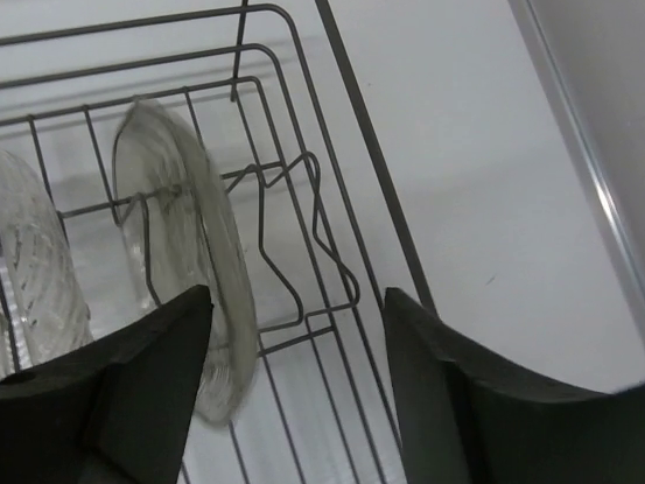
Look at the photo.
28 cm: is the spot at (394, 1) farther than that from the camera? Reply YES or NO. YES
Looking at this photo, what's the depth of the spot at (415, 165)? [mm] About 341 mm from the camera.
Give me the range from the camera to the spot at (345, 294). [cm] 30.6 cm from the camera.
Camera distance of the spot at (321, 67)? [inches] It's 13.1 in away.
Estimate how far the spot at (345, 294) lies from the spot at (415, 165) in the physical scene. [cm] About 11.2 cm apart.
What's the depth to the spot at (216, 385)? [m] 0.184 m from the camera.
